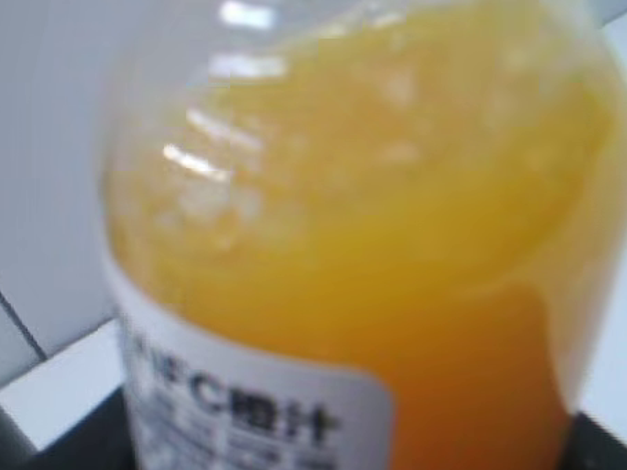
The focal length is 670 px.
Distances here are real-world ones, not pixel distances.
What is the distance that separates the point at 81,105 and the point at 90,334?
122 millimetres

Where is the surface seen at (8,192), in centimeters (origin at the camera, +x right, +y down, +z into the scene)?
(-15.3, -2.2, 34.3)

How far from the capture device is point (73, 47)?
0.333 meters

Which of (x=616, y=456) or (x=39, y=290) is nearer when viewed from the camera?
(x=616, y=456)

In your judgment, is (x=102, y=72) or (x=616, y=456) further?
(x=102, y=72)

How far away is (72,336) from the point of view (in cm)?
38.8

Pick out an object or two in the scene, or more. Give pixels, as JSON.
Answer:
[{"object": "NFC orange juice", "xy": [401, 265]}]

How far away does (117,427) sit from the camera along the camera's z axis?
0.090m

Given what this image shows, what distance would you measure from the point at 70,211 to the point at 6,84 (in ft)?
0.239

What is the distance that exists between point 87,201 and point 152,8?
107 millimetres

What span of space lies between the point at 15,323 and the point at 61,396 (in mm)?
59

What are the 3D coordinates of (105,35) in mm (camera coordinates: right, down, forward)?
(-104, -100, 338)

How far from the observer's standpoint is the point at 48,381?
1.119ft

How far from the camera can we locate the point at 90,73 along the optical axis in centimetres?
34.1

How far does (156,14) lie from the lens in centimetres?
33.9

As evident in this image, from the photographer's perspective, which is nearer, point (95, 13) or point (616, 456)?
point (616, 456)

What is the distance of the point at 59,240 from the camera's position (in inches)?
14.40

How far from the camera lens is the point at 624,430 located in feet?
0.753
